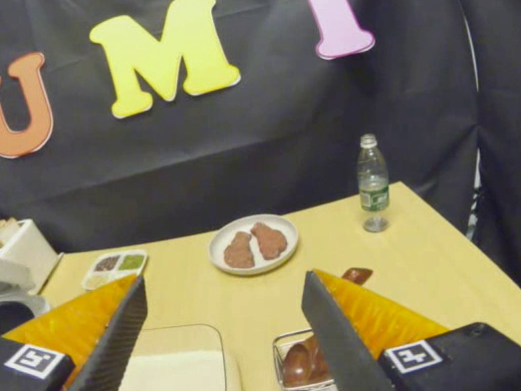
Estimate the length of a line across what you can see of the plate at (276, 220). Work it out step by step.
Real size ~ 20.4 cm
Edges: (209, 252), (298, 237)
Size in the image = sqrt((298 - 209)**2 + (252 - 237)**2) = 90 px
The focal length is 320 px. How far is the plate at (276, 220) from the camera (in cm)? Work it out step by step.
Depth = focal length * real size / size in the image = 320 * 20.4 / 90 = 72.5 cm
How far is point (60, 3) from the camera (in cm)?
75.9
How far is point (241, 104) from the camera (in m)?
0.834
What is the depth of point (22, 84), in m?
0.801
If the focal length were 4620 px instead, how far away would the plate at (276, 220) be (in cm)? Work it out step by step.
Depth = focal length * real size / size in the image = 4620 * 20.4 / 90 = 1047.2 cm
